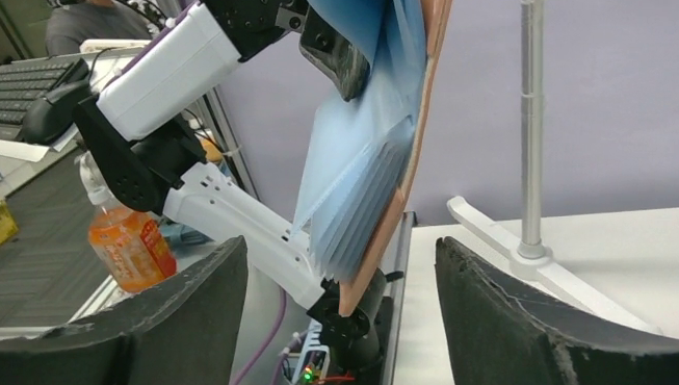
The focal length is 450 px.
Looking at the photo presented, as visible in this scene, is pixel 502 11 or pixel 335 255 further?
pixel 502 11

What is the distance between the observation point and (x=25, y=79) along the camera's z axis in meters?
0.668

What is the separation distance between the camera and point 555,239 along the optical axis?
66.5 centimetres

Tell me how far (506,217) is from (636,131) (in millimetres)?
235

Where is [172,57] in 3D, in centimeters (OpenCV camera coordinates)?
(-13.8, -11.1, 37.3)

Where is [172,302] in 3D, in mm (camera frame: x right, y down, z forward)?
(-33, 22, 90)

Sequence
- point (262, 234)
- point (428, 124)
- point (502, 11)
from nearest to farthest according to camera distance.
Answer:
point (262, 234)
point (502, 11)
point (428, 124)

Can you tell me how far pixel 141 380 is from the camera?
0.072 metres

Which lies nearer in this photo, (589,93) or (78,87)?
(78,87)

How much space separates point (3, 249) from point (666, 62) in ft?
12.028

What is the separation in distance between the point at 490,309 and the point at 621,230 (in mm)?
673

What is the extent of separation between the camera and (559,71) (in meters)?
0.626

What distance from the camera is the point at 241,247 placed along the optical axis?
0.140 metres

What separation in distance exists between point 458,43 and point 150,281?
2.071 ft

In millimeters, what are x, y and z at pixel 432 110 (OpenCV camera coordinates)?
(145, -128, 703)

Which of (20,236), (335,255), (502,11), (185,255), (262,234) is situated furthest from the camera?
(20,236)

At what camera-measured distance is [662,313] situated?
517 mm

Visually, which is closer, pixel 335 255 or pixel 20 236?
pixel 335 255

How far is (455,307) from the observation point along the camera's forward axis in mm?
121

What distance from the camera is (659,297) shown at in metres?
0.536

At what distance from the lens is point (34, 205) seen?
3537 millimetres

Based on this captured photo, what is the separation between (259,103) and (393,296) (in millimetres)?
385

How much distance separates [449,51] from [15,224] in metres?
3.585
